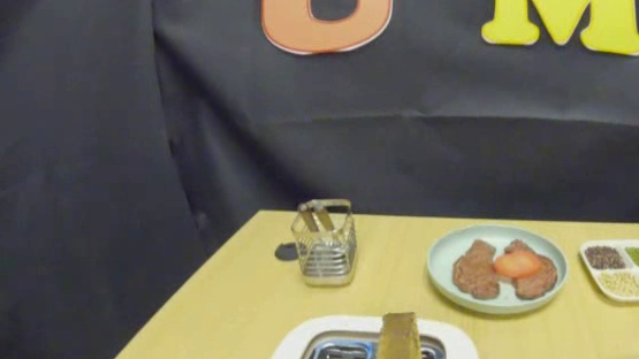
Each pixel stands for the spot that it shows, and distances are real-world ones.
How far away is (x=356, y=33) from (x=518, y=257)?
0.568 meters

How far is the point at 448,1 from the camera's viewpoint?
62.4cm

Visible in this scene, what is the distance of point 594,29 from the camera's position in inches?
20.89

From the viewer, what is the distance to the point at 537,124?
2.067 ft

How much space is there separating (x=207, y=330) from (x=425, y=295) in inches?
11.55

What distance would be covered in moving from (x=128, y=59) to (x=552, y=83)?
0.902 m

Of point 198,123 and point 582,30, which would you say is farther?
point 198,123

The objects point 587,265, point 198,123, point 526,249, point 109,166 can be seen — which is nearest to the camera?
point 587,265

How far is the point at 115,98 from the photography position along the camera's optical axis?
2.324 feet

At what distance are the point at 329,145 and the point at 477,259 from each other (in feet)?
1.373

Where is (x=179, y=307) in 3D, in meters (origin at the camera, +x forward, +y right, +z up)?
(0.480, -0.215, -0.199)

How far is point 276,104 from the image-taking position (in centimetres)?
78.7

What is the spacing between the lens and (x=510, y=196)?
689mm

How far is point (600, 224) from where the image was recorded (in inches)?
20.42

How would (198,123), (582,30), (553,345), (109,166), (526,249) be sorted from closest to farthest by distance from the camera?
(553,345) → (526,249) → (582,30) → (109,166) → (198,123)

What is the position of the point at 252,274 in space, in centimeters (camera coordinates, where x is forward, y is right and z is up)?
(55.8, -11.0, -16.4)

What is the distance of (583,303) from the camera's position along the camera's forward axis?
356mm

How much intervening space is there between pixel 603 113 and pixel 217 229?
950 mm

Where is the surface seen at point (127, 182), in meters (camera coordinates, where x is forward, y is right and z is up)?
(0.750, -0.438, 0.007)

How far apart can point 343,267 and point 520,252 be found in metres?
0.254

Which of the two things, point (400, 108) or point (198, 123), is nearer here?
point (400, 108)

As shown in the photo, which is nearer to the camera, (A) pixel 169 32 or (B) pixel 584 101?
(B) pixel 584 101

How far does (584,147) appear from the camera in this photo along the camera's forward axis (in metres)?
0.605
